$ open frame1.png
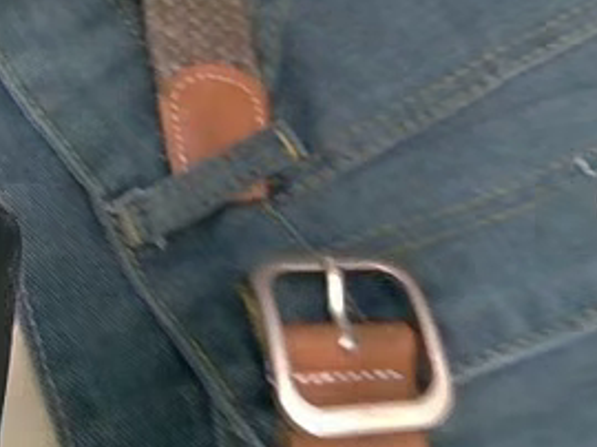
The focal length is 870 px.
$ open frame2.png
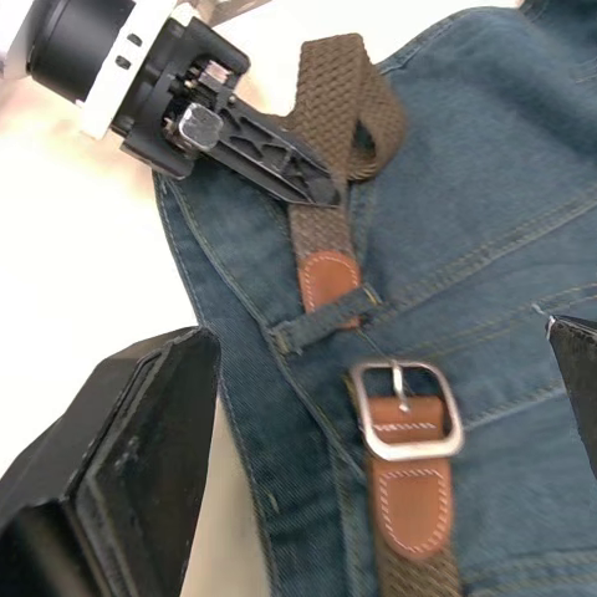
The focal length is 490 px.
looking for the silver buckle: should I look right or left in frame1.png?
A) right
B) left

A

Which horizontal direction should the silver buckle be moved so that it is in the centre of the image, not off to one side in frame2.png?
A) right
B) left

B

